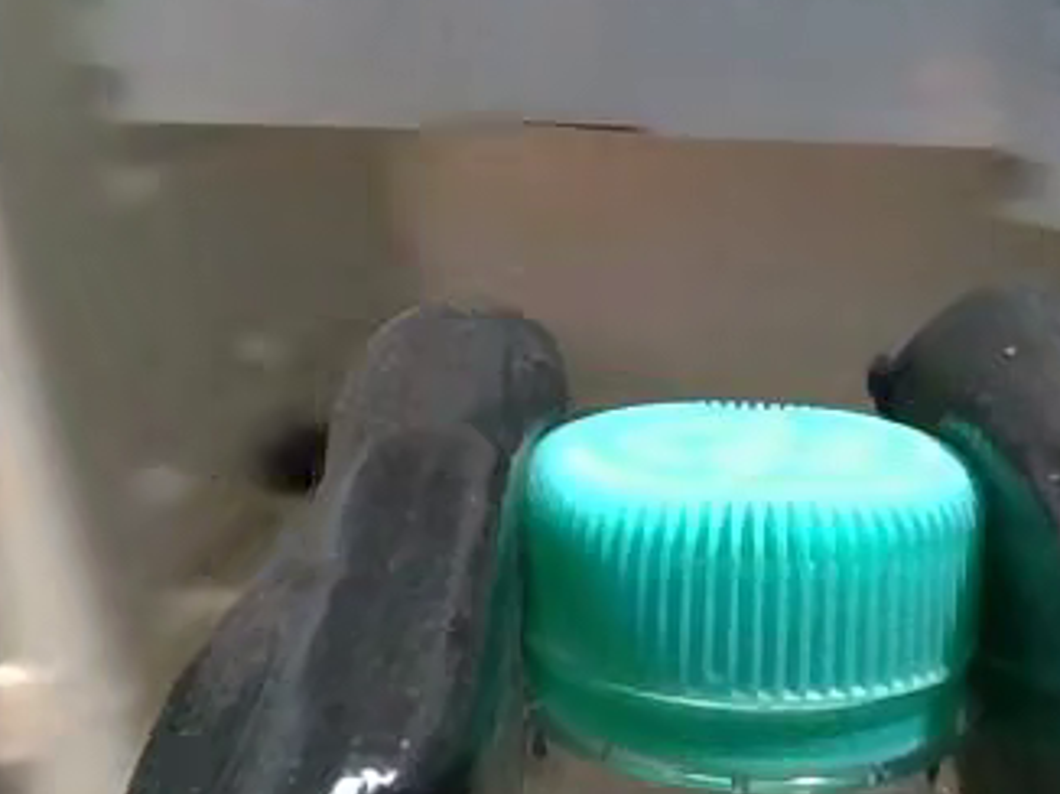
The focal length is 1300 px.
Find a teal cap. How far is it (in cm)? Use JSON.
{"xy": [746, 584], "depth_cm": 7.1}
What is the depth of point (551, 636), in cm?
7.6
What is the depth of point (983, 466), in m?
0.079
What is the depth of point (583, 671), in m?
0.075
